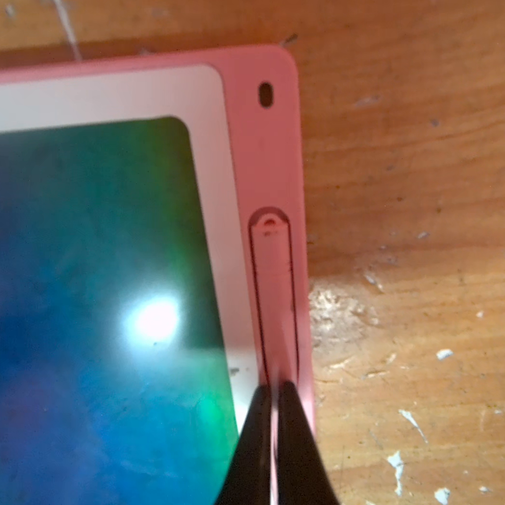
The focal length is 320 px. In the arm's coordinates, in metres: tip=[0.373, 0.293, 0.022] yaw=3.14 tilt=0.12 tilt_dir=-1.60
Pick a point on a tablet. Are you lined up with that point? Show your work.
Tablet: at (46, 363)
Spot straight below the gripper: (279, 385)
Gap right in the picture ≈ -0.067 m
Gap up in the picture ≈ 0.011 m
Picture right, in the arm's axes = (cos(yaw), sin(yaw)) = (cos(3.14), sin(3.14)) = (-1.000, 0.002)
Picture up, in the arm's axes = (-sin(yaw), cos(yaw)) = (-0.002, -1.000)
Move = gap right × picture right + gap up × picture up = -0.067 × (-1.000, 0.002) + 0.011 × (-0.002, -1.000) = (0.067, -0.011) m
New position = tip + move = (0.373, 0.293) + (0.067, -0.011) = (0.440, 0.282) m
Length of the move = √(0.067² + (-0.011)²) = 0.068 m
Lined up (within 0.02 m)? 0.068 ≥ 0.02, so no
